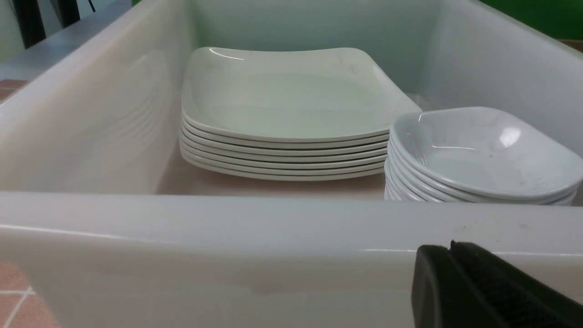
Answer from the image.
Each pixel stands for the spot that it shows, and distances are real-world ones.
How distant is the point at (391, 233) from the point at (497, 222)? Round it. My estimate is 0.04 m.
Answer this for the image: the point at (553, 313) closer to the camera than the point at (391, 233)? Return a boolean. True
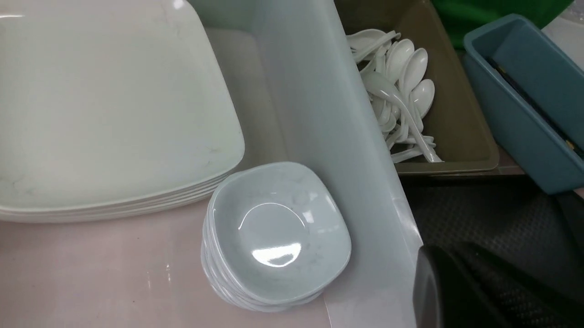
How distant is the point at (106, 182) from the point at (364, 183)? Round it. My estimate is 0.24 m.
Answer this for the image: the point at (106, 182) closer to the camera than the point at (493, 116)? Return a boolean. True
